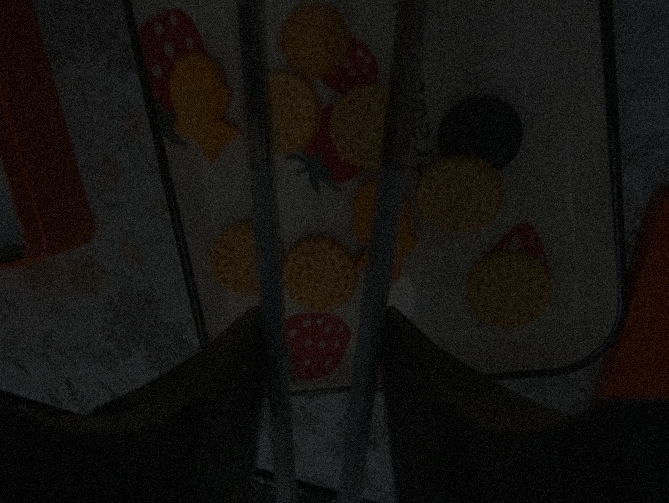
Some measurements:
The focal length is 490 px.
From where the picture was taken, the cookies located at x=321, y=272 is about 31 centimeters away.
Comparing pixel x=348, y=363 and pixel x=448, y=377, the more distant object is pixel x=348, y=363.
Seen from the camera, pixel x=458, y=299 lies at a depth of 31 centimeters.
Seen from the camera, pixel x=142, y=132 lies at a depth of 32 centimeters.
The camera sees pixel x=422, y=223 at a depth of 31 centimeters.
